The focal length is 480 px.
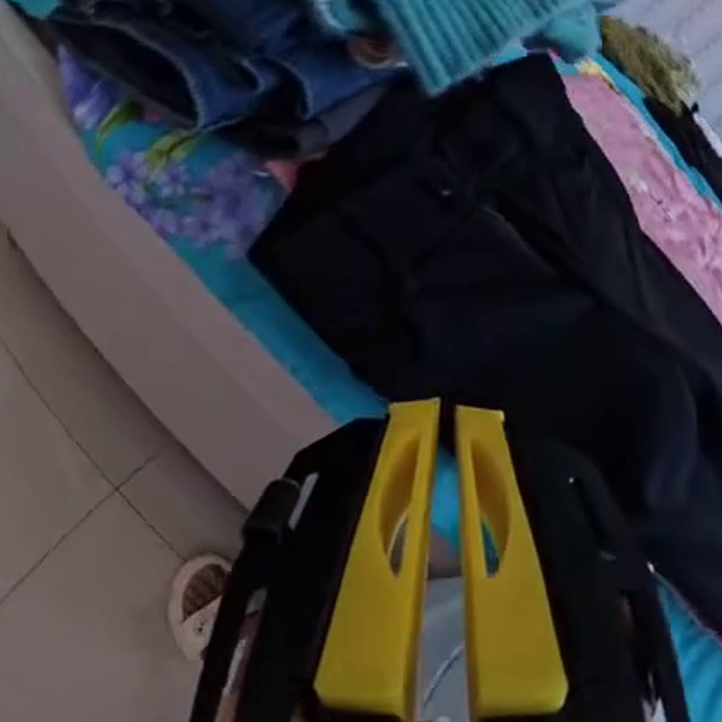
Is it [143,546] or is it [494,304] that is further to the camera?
[143,546]

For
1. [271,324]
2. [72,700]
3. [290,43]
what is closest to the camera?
[290,43]

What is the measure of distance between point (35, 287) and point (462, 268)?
2.977 feet

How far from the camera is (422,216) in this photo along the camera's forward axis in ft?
1.000

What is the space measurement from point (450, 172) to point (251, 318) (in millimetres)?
170

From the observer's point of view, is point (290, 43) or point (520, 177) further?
point (520, 177)

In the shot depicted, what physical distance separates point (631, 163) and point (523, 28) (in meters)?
0.525

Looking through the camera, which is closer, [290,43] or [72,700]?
[290,43]

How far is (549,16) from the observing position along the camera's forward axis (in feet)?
0.826

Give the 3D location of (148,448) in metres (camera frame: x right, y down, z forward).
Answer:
(-0.382, 0.147, 0.821)

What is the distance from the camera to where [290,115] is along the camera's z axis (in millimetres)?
295

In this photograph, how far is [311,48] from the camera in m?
0.266

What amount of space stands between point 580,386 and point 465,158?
0.188m

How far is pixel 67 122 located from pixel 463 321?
1.183 ft

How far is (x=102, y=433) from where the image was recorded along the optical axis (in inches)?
31.45

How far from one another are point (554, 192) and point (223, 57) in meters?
0.278

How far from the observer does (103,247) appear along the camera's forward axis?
42.9 centimetres

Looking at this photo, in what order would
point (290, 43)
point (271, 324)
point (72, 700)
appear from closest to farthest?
point (290, 43)
point (271, 324)
point (72, 700)

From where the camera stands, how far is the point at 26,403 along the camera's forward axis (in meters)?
0.763

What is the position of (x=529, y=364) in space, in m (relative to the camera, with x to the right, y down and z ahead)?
(0.108, 0.001, 0.299)

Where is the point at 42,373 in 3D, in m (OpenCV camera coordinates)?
(-0.587, 0.011, 0.798)

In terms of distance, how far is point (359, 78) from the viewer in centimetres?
29.6

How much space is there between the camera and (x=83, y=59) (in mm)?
325
